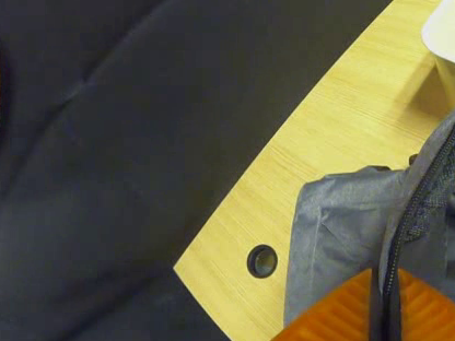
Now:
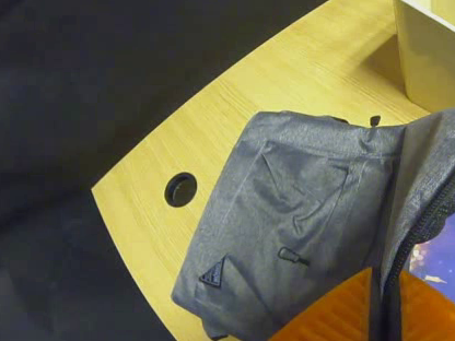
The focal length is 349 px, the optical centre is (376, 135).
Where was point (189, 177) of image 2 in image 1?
[267, 248]
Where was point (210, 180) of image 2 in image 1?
[286, 252]
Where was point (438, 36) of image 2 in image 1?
out of view
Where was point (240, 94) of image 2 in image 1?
[295, 158]
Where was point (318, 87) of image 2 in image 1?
[371, 140]
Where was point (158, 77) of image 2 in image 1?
[209, 157]
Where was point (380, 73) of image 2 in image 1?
[430, 113]
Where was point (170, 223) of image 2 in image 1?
[258, 293]
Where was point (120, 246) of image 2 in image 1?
[215, 319]
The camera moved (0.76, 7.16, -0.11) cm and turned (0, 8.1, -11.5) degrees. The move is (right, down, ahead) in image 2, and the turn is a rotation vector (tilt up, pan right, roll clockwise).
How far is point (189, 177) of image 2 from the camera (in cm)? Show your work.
In image 1: (267, 248)
Lens distortion: too large to triangulate
Estimated depth ≈ 40.9 cm
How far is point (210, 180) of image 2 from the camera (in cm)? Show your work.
In image 1: (286, 252)
Lens distortion: too large to triangulate
Estimated depth ≈ 40.6 cm
